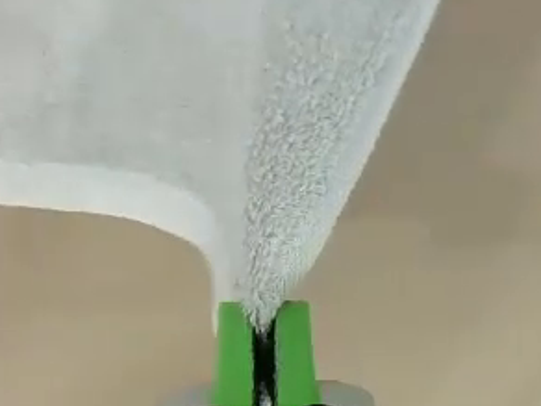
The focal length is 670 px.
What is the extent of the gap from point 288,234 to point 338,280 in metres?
0.152

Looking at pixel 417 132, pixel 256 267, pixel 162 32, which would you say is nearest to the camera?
pixel 256 267

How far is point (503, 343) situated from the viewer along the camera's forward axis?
31.9 cm

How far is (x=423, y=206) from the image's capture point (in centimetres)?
28.9

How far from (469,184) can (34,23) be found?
7.67 inches

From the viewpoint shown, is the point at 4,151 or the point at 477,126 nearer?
the point at 4,151

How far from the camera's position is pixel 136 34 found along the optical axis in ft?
0.818

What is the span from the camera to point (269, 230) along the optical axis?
0.481ft

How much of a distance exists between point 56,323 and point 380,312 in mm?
146

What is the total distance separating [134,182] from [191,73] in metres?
0.050

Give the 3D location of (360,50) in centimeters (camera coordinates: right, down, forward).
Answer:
(2.1, -3.5, 15.1)

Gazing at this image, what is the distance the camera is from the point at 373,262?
0.294 meters

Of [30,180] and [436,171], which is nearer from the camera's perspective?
[30,180]

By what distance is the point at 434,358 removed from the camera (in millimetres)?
316

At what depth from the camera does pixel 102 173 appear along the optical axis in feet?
0.872

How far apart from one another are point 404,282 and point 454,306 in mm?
30

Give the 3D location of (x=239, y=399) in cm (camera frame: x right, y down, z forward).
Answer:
(-0.5, 3.5, 11.7)

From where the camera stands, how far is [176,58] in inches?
10.01

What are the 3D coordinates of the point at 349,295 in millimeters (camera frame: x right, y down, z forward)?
(35, 42, 298)

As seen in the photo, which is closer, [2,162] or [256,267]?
[256,267]

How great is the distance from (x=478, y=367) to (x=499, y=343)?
1.6cm

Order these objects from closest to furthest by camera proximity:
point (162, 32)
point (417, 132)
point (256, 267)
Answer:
1. point (256, 267)
2. point (162, 32)
3. point (417, 132)

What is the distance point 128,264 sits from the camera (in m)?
0.280
